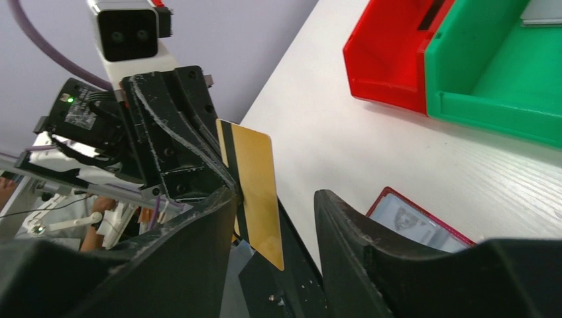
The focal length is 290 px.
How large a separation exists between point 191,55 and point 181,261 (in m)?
0.66

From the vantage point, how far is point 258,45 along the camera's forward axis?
2.245ft

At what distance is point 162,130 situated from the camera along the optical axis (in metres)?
0.22

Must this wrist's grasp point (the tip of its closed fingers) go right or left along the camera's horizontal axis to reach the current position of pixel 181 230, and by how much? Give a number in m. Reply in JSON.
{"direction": "left", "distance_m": 0.026}

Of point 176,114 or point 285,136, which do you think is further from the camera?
point 285,136

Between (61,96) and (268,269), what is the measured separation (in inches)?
13.08

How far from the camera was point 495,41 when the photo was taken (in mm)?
271

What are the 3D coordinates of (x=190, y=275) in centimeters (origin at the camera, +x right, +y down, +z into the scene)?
(-2.3, 3.1, 7.4)

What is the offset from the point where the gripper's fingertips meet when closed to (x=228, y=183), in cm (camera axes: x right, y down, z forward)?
(-2.8, -0.3, 2.8)

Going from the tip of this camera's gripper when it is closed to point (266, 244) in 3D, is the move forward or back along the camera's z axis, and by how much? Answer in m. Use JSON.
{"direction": "forward", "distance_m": 0.022}

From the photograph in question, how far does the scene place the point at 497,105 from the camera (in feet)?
0.72

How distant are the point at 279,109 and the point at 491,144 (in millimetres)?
388

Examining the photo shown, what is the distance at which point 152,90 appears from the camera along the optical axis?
0.21 m

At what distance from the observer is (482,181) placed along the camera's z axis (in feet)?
0.82

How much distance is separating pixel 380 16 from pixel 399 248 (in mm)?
356

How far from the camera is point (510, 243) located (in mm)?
34

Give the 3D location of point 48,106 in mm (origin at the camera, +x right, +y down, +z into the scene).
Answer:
(-479, -106, 588)

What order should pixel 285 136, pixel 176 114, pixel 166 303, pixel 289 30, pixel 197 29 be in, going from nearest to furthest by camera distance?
pixel 166 303 → pixel 176 114 → pixel 285 136 → pixel 197 29 → pixel 289 30

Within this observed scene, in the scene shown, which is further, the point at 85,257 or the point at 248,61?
the point at 248,61

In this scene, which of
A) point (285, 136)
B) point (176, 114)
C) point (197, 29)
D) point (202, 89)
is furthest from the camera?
point (197, 29)

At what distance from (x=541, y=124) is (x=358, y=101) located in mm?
230

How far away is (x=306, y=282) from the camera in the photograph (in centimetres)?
36.1

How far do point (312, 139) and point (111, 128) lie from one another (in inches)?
11.25

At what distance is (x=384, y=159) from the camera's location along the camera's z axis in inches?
13.35

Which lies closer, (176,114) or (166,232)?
(166,232)

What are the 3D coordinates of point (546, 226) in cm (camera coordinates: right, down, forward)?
(19.6, 5.0, 20.7)

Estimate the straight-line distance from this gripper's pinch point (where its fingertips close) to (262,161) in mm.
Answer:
17
